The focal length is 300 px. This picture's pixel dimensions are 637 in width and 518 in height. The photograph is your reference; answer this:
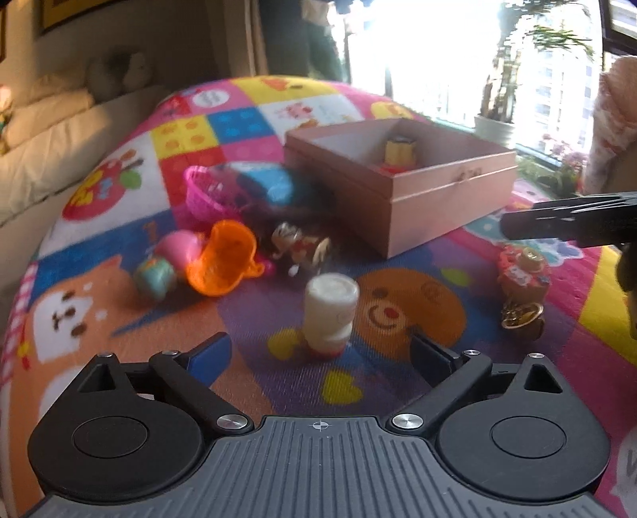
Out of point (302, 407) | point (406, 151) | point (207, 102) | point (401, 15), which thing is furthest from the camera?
point (401, 15)

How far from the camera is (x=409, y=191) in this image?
0.208 meters

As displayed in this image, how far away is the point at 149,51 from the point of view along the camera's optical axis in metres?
0.894

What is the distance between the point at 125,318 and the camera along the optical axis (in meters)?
0.193

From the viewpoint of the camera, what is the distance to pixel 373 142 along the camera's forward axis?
1.293ft

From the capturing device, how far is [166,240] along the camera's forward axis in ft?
0.698

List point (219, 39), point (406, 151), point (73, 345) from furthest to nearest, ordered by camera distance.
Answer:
1. point (219, 39)
2. point (406, 151)
3. point (73, 345)

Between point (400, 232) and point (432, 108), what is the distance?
2.643 m

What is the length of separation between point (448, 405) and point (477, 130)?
191.5 centimetres

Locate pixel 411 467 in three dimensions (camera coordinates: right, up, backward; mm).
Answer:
(18, -39, -45)

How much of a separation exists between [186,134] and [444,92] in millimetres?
2454

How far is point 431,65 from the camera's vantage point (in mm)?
2047

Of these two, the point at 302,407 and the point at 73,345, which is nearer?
the point at 302,407

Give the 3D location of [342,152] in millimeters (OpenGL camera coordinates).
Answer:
(31, 149, -380)

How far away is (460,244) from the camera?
0.803 ft

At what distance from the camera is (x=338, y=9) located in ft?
4.724

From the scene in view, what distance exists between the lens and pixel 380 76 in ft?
8.199

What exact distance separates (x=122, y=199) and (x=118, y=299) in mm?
184

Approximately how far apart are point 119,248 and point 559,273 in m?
0.442

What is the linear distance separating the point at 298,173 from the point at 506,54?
5.899 feet

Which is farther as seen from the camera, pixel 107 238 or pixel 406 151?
pixel 406 151

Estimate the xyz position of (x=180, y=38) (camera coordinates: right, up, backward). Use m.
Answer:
(-0.620, 1.008, -0.941)

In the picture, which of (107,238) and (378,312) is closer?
(378,312)
